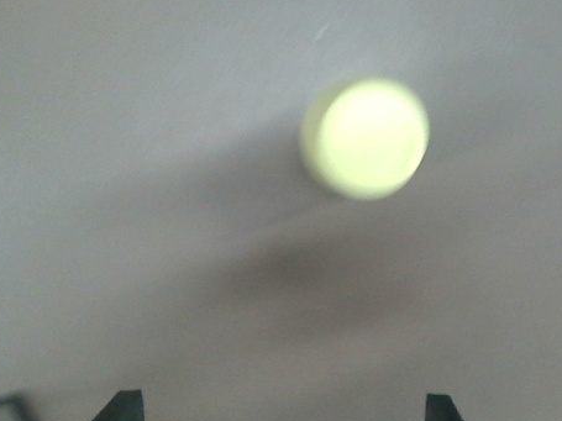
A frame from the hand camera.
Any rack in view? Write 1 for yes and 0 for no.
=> 0
Find a yellow cup. Give the pixel, then the depth in cm.
=> (364, 138), 25 cm
